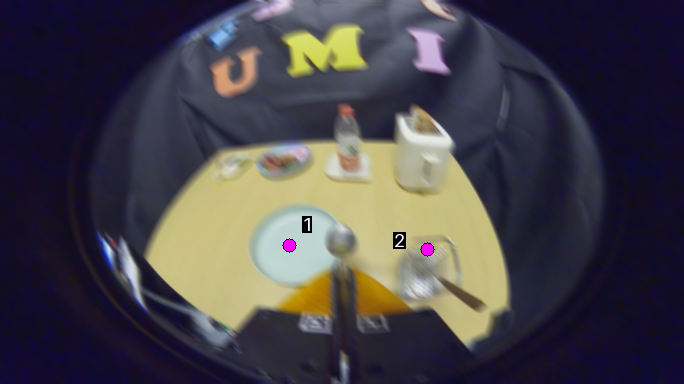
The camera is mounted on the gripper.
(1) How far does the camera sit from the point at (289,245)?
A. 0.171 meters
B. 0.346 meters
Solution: B. 0.346 meters
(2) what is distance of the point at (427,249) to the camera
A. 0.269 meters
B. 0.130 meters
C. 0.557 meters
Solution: A. 0.269 meters
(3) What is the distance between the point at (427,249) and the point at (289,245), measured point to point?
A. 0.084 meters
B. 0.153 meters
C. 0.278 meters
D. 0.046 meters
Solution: C. 0.278 meters
